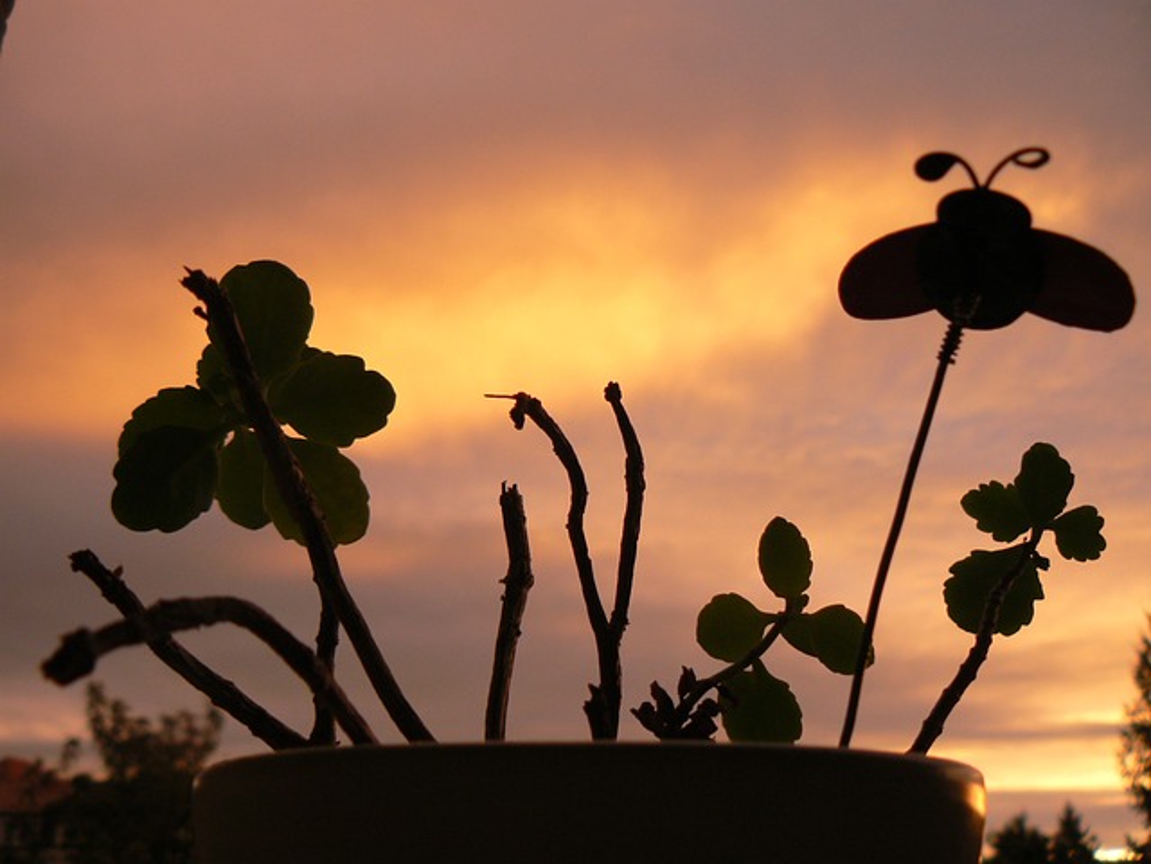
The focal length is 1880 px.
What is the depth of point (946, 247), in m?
0.518
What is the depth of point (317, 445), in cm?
58.7
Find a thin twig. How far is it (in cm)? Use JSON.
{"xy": [301, 504], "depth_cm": 48.5}
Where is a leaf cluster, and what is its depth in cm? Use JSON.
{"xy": [223, 434], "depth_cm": 56.8}
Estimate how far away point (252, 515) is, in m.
0.604
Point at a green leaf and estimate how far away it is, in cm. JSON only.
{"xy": [333, 398], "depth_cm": 58.7}
